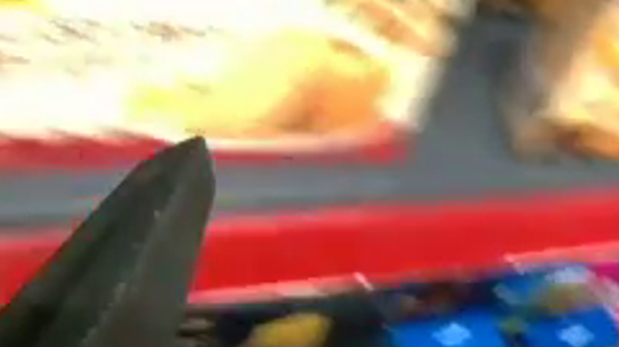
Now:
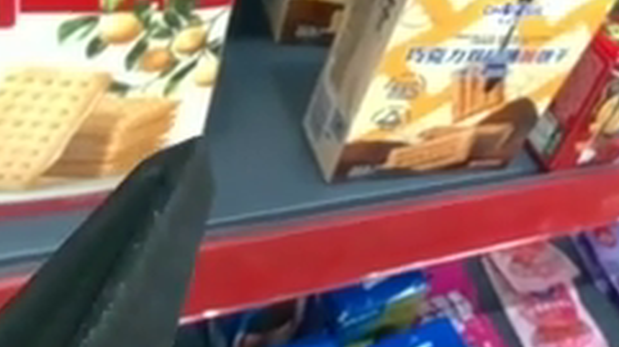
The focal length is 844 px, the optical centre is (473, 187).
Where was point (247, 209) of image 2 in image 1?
[443, 177]
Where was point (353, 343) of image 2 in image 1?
[511, 320]
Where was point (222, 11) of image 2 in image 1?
out of view
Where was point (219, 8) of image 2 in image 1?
out of view
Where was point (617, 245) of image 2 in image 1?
out of view
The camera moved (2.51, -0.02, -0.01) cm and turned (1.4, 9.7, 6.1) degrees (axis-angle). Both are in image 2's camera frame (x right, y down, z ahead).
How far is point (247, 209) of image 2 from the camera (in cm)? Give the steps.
Same point in image 1: (443, 177)
Lens distortion: small
Corrected for the turn = (443, 177) rotated by (-1.4, -9.7, -6.1) degrees = (298, 209)
Disparity in x = 298 - 247 = 51 px
Pixels from centre = 298 - 473 = -175 px
Depth = (focal length · move right - pixels from centre · move ahead) / disparity = (844 · 2.51 - (-175) · (-0.01)) / 51 = (2118.44 - 1.75) / 51 = 2116.69 / 51 = 41.5 cm
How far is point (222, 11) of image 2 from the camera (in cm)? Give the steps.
Same point in image 1: out of view, so can't triangulate
Depth by eye ≈ 33.3 cm
